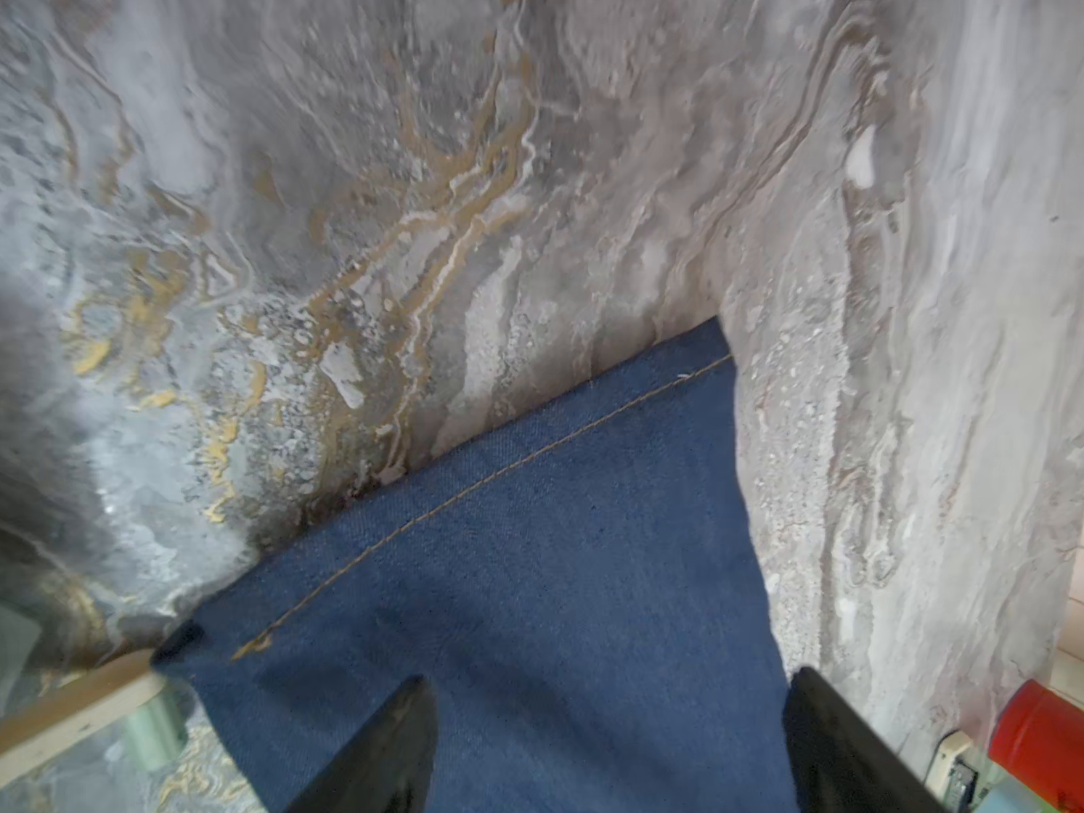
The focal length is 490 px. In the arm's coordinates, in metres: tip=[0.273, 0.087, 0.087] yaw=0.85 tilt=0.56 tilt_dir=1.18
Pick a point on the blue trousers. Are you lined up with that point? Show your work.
Blue trousers: at (544, 573)
Going straight down, the gripper lands at: (500, 531)
Offset right in the picture: about 0.014 m
Offset up in the picture: about -0.021 m
Picture right, in the arm's axes = (cos(yaw), sin(yaw)) = (cos(0.85), sin(0.85)) = (0.660, 0.751)
Picture up, in the arm's axes = (-sin(yaw), cos(yaw)) = (-0.751, 0.660)
Move = offset right * picture right + offset up * picture up = 0.014 * (0.660, 0.751) + (-0.021) * (-0.751, 0.660) = (0.025, -0.003) m
New position = tip + move = (0.273, 0.087) + (0.025, -0.003) = (0.298, 0.084) m
Length of the move = sqrt(0.025^2 + (-0.003)^2) = 0.025 m
Lined up (within 0.02 m)? 0.025 >= 0.02, so no
